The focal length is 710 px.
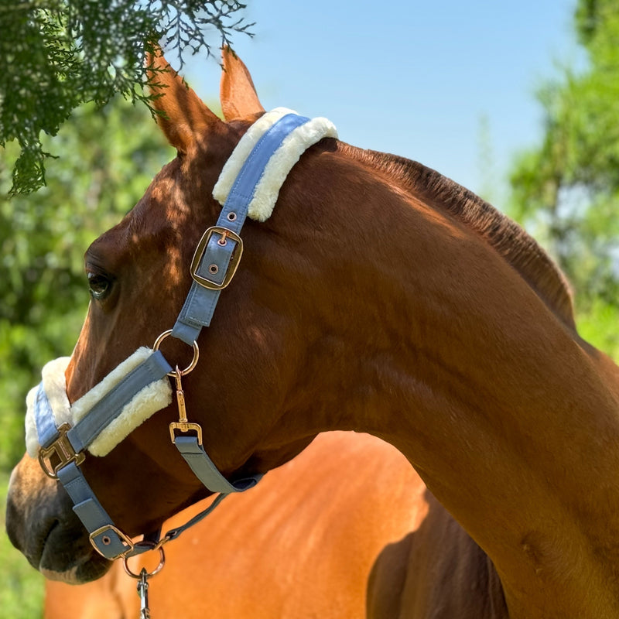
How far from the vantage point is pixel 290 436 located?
1506 mm

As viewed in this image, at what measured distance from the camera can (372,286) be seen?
139 centimetres

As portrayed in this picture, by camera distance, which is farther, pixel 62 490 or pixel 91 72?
pixel 62 490

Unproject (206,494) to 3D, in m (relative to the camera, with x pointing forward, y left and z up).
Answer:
(1.61, 0.23, -0.42)

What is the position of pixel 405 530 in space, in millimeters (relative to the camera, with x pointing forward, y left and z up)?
(1949, -264, -606)

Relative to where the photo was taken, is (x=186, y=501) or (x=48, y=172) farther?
(x=48, y=172)

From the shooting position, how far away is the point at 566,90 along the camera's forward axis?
9.95 metres

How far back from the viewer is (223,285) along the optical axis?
138 cm

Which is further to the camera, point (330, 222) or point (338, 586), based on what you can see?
point (338, 586)

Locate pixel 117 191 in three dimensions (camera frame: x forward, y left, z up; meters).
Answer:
(8.21, 2.21, 1.36)

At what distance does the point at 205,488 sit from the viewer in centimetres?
159

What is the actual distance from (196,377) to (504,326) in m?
0.61

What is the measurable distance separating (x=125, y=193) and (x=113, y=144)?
0.61 m

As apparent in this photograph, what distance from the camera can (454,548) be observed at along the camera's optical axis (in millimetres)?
1697

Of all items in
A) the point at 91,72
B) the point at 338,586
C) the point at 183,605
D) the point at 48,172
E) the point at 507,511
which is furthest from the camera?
the point at 48,172

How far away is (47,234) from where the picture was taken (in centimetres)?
791

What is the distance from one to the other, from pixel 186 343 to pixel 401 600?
0.92 meters

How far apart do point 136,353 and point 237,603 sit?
1.32 m

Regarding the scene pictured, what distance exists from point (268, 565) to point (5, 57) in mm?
1847

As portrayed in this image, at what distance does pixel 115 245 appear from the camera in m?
1.50

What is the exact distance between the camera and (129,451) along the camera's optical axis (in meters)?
1.52

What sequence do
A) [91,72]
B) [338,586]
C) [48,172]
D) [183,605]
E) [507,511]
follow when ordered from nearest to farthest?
[91,72]
[507,511]
[338,586]
[183,605]
[48,172]

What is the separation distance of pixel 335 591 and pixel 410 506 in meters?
0.37
